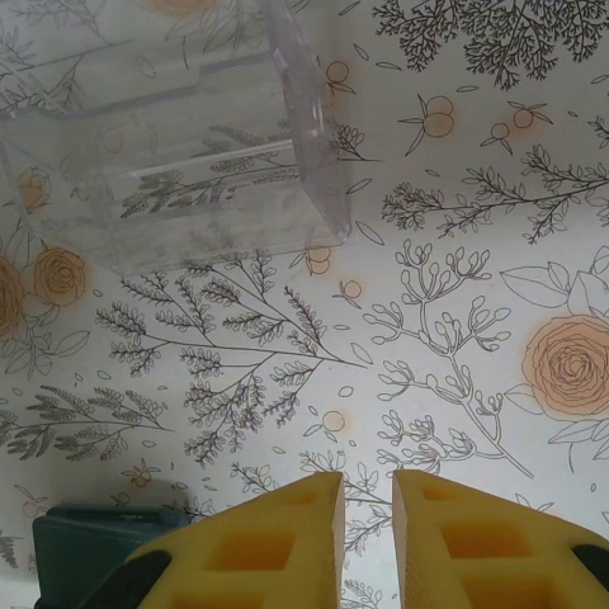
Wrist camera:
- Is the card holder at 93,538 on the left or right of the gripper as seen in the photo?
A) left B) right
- A
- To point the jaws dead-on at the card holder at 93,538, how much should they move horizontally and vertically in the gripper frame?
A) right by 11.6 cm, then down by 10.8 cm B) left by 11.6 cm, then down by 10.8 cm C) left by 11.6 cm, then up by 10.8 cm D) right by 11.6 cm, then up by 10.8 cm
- B
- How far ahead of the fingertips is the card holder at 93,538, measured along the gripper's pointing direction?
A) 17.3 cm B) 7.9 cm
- B
